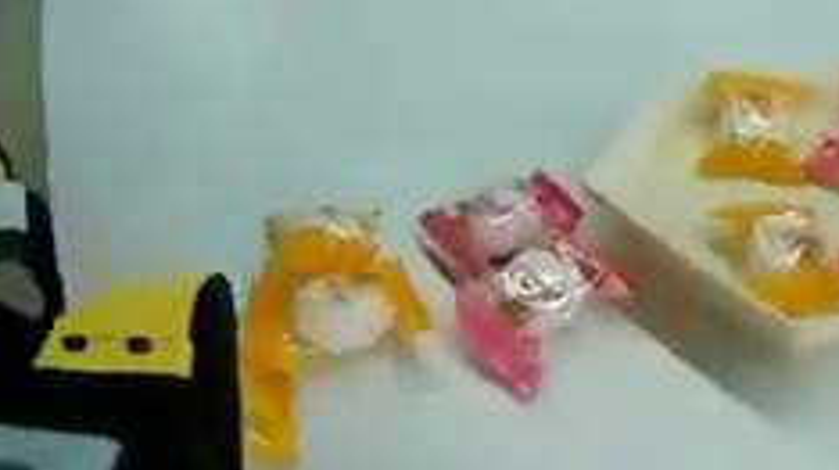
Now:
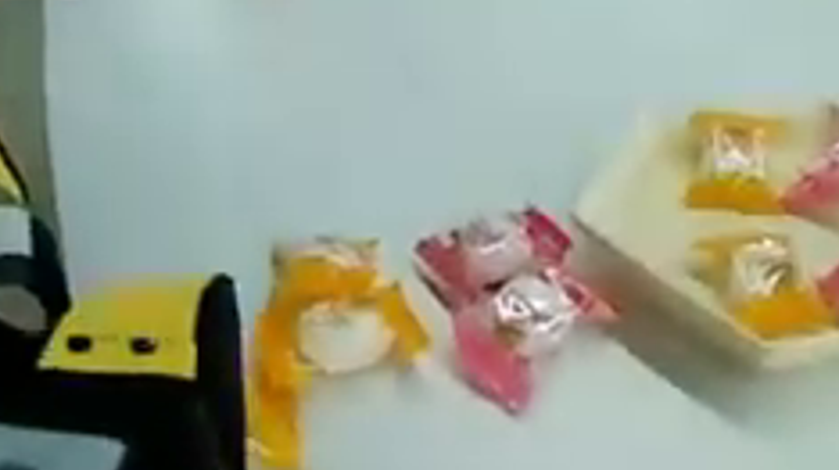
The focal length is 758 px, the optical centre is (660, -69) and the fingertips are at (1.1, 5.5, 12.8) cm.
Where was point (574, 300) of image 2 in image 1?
[586, 275]
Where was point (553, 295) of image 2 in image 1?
[564, 271]
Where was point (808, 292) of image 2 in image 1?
[832, 266]
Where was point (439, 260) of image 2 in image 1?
[444, 232]
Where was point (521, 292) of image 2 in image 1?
[530, 266]
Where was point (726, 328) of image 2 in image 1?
[748, 306]
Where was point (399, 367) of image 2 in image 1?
[400, 347]
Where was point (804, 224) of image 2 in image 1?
[828, 194]
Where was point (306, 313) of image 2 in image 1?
[303, 291]
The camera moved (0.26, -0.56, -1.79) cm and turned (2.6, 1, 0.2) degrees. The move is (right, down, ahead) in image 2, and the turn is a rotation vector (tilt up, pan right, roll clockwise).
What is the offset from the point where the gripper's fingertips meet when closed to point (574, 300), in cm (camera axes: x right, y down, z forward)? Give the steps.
Match in image 1: (586, 275)
Lens distortion: too large to triangulate
Depth ≈ 27.4 cm
Right of the camera ≈ -3.4 cm
Down from the camera ≈ 14.6 cm
From the fingertips = (right, down, depth) - fingertips = (-3.4, 14.6, 27.4) - (1.1, 5.5, 12.8) = (-4.5, 9.1, 14.6) cm
Would the fingertips close on that exact spot? no
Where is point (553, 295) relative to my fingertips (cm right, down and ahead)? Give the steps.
Match in image 1: (564, 271)
Lens distortion: too large to triangulate
Depth ≈ 27.3 cm
Right of the camera ≈ -4.2 cm
Down from the camera ≈ 14.4 cm
From the fingertips = (right, down, depth) - fingertips = (-4.2, 14.4, 27.3) - (1.1, 5.5, 12.8) = (-5.3, 8.9, 14.5) cm
Would the fingertips close on that exact spot? no
